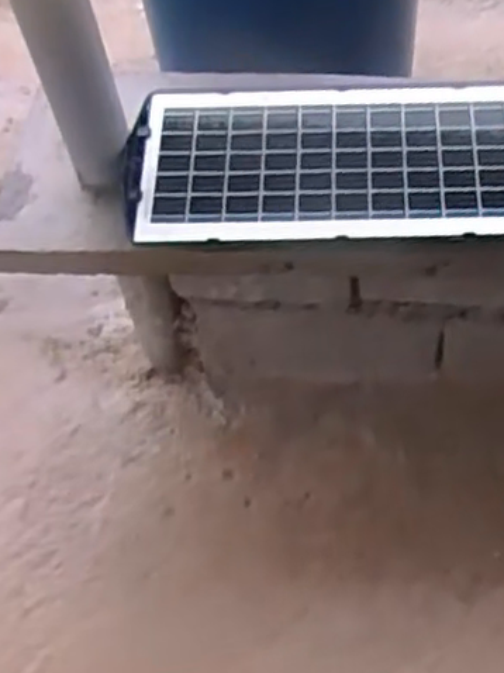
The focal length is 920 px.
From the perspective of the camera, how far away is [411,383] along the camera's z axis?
159.1 cm

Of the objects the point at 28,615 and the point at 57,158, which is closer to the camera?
the point at 57,158

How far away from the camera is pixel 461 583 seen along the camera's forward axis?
1406mm

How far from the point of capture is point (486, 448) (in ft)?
4.82

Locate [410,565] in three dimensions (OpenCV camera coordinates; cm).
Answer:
(24.0, 33.4, 143.0)

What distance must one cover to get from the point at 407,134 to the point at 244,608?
739mm

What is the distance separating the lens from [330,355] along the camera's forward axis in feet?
5.18

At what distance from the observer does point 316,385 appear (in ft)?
5.41

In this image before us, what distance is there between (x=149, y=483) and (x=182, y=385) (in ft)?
0.58

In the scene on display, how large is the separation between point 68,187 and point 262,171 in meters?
0.29

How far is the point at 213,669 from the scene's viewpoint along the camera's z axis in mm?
1413

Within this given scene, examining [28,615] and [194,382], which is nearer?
[28,615]

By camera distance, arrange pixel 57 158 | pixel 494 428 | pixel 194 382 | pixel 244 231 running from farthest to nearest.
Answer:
pixel 194 382 > pixel 494 428 > pixel 57 158 > pixel 244 231

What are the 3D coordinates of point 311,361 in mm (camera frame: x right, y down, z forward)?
(104, 39, 1599)

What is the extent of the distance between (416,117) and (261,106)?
0.21 meters

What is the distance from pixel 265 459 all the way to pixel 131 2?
1.36 meters

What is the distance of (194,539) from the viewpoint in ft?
5.02

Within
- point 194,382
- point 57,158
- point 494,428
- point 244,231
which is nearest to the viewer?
point 244,231

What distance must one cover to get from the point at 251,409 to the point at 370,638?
1.449 ft

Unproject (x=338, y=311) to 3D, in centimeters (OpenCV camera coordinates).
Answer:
(13.9, -4.0, 147.5)

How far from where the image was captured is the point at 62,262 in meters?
1.28

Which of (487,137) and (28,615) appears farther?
(28,615)

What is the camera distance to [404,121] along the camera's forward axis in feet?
3.98
